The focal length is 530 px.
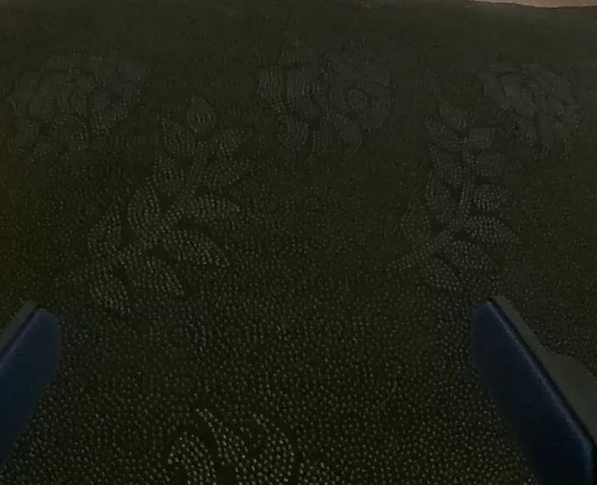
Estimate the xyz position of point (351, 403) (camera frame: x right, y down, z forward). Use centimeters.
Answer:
(2.5, 7.3, 22.9)

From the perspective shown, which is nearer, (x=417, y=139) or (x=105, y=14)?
(x=417, y=139)

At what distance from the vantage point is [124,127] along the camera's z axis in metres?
0.297

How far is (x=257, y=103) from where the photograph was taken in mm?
321

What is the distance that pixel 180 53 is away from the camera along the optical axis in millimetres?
339

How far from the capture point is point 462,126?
0.335 meters

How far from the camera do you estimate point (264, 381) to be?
229 mm

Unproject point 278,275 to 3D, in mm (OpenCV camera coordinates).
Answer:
(-10, 16, 260)

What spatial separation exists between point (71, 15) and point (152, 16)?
6.6 centimetres

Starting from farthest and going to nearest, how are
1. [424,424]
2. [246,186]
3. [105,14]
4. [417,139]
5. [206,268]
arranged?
[105,14] → [417,139] → [246,186] → [206,268] → [424,424]

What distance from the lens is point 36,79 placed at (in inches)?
12.15

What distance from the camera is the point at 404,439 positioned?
22.2 cm

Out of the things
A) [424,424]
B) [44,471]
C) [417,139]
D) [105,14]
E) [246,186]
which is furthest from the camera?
[105,14]

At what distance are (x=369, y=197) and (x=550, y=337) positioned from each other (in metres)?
0.129

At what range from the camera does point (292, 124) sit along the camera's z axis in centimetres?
31.5

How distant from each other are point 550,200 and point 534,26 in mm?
216

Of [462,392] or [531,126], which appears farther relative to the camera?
[531,126]

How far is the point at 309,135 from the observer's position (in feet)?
1.024

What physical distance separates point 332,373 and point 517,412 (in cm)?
14.9

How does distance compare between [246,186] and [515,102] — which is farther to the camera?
[515,102]

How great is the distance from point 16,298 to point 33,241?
0.034 m

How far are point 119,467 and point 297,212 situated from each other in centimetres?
15.8

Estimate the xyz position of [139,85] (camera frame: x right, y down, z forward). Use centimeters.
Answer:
(-10.2, -10.0, 31.7)
